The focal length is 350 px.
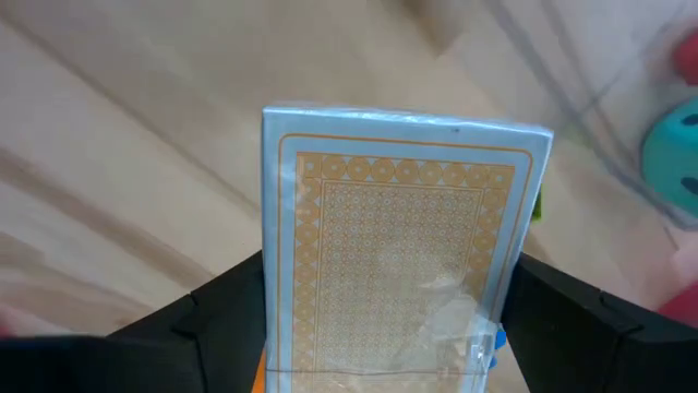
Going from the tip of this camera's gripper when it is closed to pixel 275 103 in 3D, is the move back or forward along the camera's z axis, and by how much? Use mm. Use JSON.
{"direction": "forward", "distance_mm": 89}

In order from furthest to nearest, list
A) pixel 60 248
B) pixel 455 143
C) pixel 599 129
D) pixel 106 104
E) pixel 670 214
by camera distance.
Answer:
pixel 670 214 → pixel 599 129 → pixel 60 248 → pixel 106 104 → pixel 455 143

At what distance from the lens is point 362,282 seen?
91 millimetres

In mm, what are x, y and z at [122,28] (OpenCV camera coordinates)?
(-111, -82, 169)

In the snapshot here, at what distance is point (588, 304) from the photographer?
68mm

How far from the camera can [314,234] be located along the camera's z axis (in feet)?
0.28

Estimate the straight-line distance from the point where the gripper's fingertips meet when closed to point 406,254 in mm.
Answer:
21

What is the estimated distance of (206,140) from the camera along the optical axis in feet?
0.65

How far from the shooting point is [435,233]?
0.09 meters

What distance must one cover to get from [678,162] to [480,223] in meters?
0.26

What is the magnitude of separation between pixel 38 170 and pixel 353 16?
0.611 feet

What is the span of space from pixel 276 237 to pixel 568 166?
10.17 inches

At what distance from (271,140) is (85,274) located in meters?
0.21

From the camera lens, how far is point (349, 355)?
9.7cm

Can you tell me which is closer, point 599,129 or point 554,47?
point 554,47

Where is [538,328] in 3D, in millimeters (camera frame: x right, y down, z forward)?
(42, 29, 80)

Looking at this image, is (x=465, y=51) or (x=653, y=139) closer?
(x=465, y=51)

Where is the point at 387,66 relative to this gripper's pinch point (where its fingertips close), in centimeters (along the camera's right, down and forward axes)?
(1.1, -9.7, 9.5)

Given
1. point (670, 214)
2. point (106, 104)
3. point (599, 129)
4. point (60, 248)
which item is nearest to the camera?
point (106, 104)

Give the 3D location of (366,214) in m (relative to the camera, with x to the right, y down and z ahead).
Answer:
(0.004, 0.004, 0.085)

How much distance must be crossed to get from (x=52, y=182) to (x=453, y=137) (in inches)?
8.44

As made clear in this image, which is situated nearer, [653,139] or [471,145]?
[471,145]

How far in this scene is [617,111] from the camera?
255 millimetres

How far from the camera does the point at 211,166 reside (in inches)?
8.06

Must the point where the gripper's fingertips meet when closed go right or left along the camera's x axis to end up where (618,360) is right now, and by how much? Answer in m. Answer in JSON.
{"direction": "right", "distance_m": 0.035}

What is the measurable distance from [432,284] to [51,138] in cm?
20.4

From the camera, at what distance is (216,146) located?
0.20 meters
